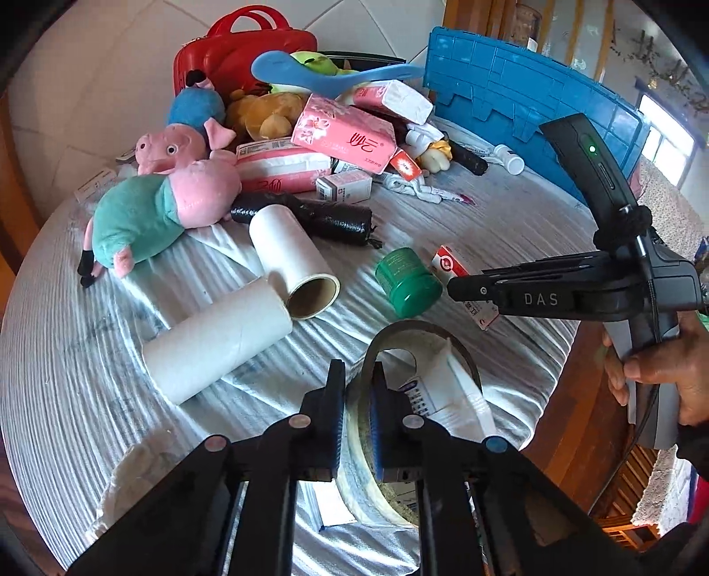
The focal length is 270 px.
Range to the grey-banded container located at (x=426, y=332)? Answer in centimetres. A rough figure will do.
It's about 14 cm away.
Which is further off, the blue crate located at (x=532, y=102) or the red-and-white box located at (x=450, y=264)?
The blue crate sits farther back.
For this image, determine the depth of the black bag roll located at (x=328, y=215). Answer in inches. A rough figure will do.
Maybe 10 in.
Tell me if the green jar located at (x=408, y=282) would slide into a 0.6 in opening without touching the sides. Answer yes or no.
no
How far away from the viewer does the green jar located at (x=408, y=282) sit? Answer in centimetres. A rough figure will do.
Approximately 19 cm.
